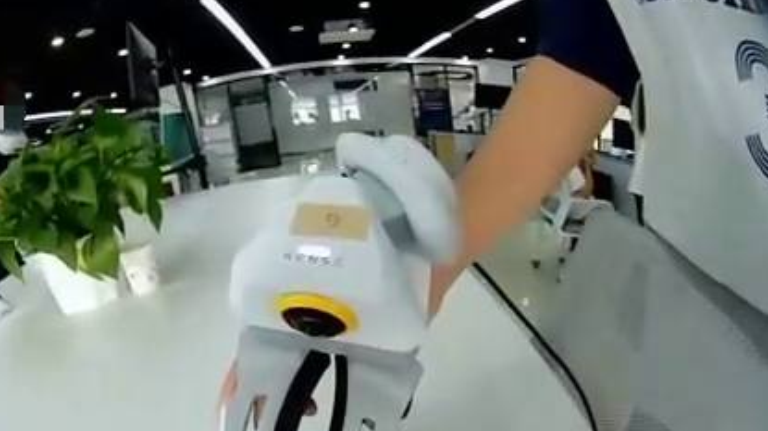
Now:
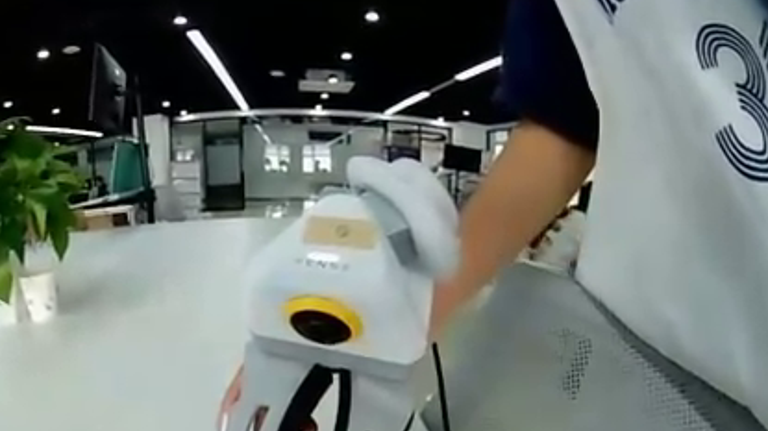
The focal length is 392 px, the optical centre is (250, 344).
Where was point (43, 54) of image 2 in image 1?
[57, 42]
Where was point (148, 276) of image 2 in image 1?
[233, 238]
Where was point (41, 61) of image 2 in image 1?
[58, 49]
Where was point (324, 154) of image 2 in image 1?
[352, 102]
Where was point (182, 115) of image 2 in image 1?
[205, 80]
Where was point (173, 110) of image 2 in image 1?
[195, 76]
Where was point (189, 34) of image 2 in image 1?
[203, 1]
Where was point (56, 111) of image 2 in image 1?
[76, 95]
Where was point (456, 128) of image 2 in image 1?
[481, 66]
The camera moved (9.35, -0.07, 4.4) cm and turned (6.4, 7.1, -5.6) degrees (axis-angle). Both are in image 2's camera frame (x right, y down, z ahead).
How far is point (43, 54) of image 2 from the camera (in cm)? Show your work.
Same point in image 1: (57, 42)
Lens distortion: too large to triangulate
Depth ≈ 275.2 cm
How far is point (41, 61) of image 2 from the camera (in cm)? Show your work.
Same point in image 1: (58, 49)
Lens distortion: too large to triangulate
Depth ≈ 290.9 cm
